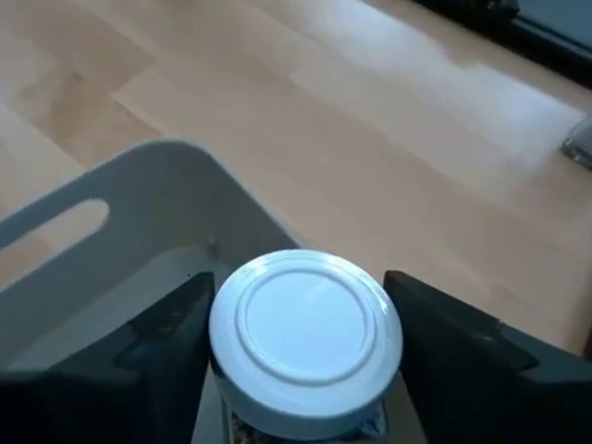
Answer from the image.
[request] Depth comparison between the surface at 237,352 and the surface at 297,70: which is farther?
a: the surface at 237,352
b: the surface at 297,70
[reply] b: the surface at 297,70
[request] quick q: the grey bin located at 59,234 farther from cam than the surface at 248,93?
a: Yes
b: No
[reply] b: No
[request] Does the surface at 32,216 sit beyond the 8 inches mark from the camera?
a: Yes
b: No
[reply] b: No
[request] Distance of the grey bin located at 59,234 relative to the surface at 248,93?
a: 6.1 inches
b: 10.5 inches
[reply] a: 6.1 inches
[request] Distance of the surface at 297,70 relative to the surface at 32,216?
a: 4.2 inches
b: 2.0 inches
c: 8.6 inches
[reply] c: 8.6 inches
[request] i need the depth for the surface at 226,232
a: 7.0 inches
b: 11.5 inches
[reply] a: 7.0 inches
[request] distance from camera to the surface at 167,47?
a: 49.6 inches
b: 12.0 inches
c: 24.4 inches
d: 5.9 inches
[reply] b: 12.0 inches
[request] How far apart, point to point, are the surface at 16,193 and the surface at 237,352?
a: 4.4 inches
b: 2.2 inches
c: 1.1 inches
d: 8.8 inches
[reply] d: 8.8 inches
